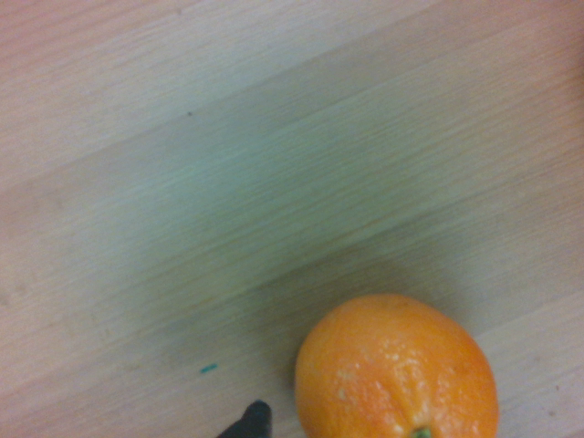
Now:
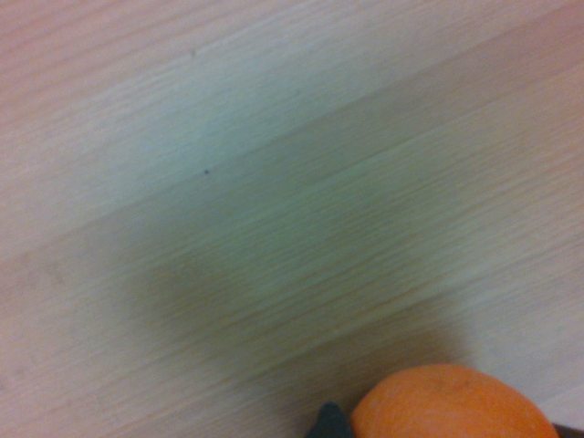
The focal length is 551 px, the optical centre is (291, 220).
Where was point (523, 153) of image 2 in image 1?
[464, 102]
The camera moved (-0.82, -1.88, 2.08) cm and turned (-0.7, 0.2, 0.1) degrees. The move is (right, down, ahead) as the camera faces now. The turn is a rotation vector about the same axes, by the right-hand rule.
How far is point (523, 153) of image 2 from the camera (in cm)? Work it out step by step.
Same point in image 1: (464, 102)
Lens distortion: small
Corrected for the turn = (464, 102) rotated by (0.7, -0.2, -0.1) degrees = (462, 95)
Disparity in x = 462 - 523 = -61 px
Pixels from centre = 462 - 291 = 171 px
Depth = (focal length * move right - pixels from centre * move ahead) / disparity = (551 * (-0.82) - 171 * 2.08) / (-61) = (-451.82 - 355.68) / (-61) = -807.5 / (-61) = 13.2 cm
